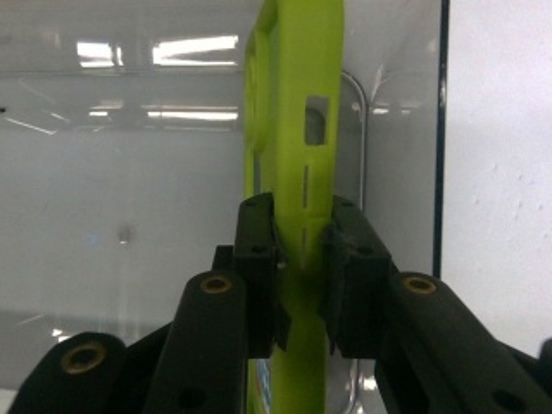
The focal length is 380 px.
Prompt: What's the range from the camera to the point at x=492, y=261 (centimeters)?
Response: 16.7 centimeters

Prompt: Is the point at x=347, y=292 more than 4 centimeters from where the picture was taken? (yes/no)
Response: yes

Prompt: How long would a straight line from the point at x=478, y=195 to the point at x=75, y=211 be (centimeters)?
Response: 19.1 centimeters

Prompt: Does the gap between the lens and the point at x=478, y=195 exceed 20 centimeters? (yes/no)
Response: no

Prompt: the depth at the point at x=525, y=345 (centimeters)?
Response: 16.5 centimeters

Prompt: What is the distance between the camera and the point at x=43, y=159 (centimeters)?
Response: 18.7 centimeters

